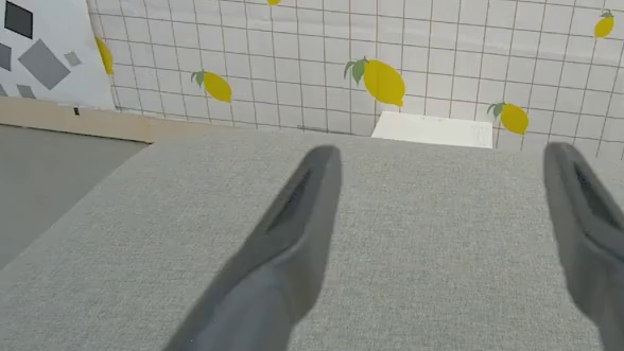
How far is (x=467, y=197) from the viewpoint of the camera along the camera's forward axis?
392 millimetres

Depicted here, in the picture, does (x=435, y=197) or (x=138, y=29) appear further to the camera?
(x=138, y=29)

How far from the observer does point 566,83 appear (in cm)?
87.4

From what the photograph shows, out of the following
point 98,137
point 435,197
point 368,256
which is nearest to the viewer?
point 368,256

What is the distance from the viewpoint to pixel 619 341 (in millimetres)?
68

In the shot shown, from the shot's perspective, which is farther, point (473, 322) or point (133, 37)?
point (133, 37)

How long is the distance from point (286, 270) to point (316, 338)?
22.4 cm

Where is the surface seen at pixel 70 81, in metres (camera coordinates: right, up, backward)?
(-0.507, 0.206, -1.207)

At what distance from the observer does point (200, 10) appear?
1.02 metres

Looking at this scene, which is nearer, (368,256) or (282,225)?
(282,225)

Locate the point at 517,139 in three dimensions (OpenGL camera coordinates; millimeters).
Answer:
(400, 69, -963)

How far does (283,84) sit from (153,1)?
0.942 ft

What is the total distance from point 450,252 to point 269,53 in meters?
0.76

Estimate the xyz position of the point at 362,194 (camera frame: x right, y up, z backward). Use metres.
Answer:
(0.040, -0.015, -0.410)

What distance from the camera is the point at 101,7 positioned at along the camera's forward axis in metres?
1.08

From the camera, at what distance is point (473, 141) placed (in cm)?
90.7

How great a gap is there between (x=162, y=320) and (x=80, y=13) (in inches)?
37.21

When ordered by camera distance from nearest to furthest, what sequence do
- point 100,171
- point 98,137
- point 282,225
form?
1. point 282,225
2. point 100,171
3. point 98,137

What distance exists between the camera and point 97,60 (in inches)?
45.43

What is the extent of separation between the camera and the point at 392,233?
0.36m

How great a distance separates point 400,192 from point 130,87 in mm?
904

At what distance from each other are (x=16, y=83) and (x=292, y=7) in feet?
2.24

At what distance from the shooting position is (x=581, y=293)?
0.08 meters
